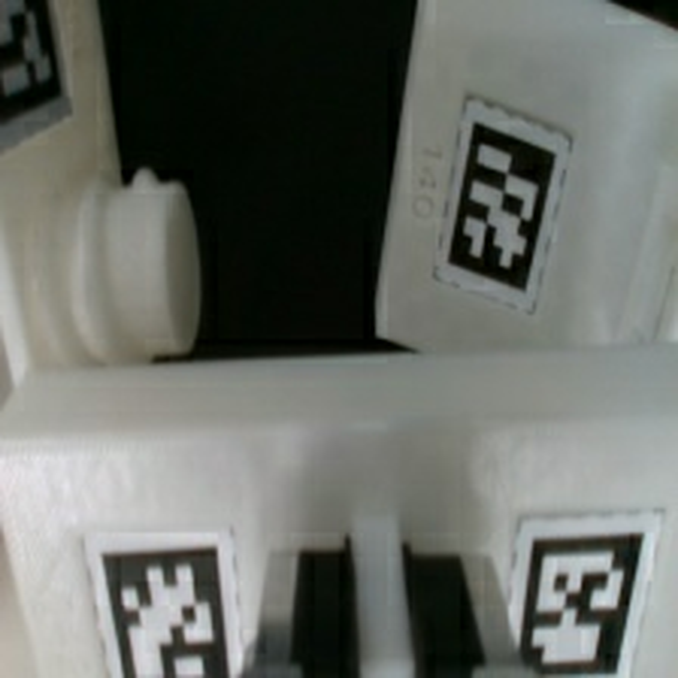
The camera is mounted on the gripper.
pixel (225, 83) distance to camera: 12 cm.
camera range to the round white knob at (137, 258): 9 cm.
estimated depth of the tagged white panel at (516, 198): 12 cm.
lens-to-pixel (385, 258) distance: 12 cm.
